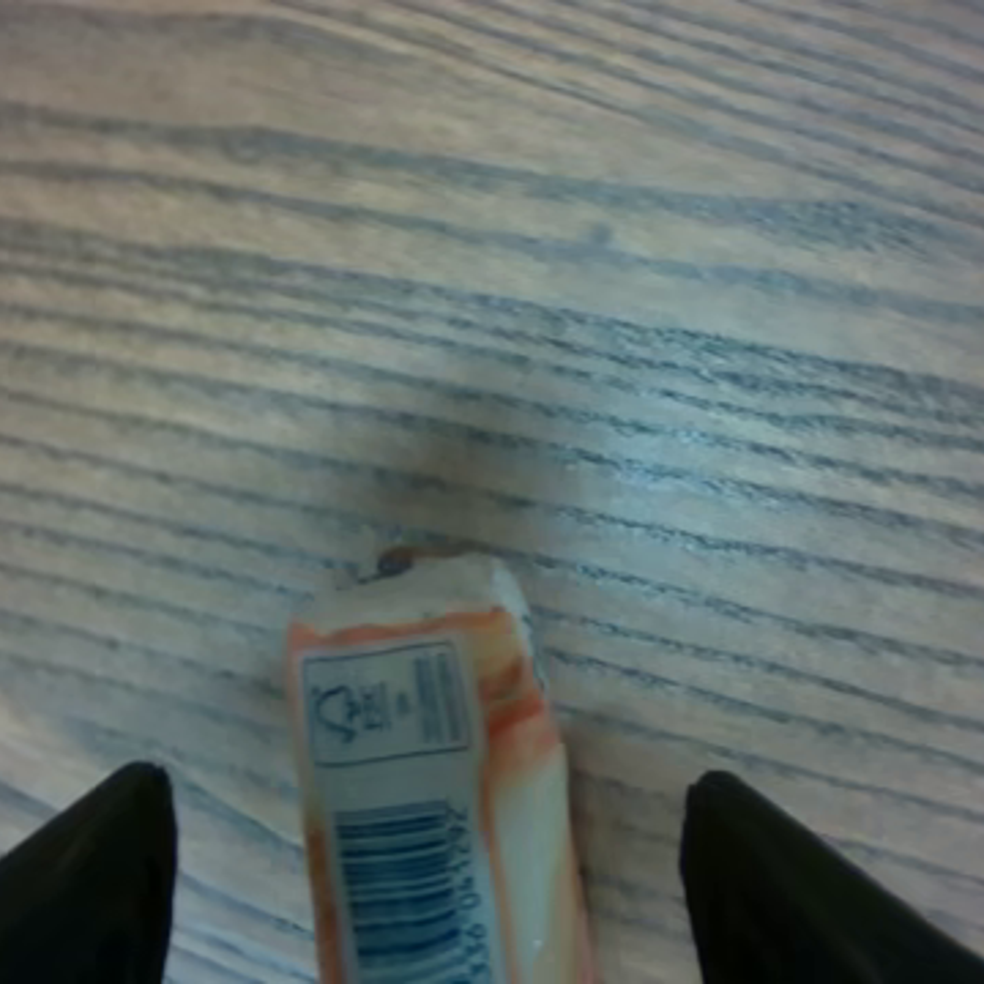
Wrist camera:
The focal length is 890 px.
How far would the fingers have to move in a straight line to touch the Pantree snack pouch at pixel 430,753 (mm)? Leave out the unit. 16
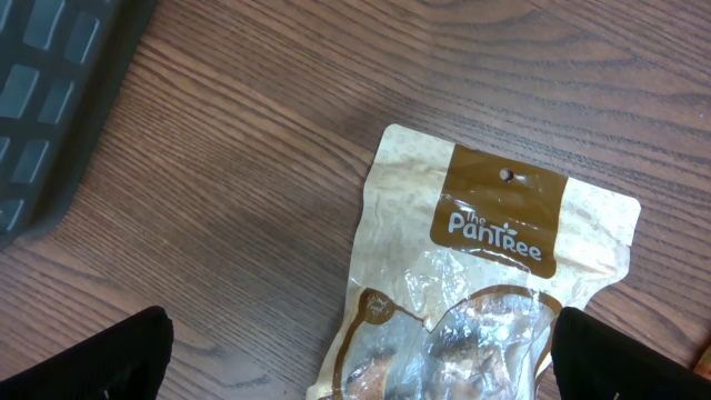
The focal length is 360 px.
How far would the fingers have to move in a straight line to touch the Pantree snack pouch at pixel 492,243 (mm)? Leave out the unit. 127
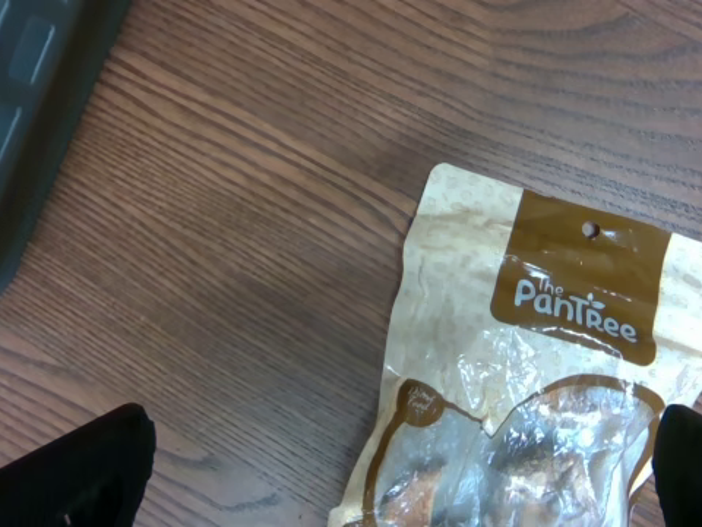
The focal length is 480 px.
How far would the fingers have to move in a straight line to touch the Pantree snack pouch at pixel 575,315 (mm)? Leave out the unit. 130
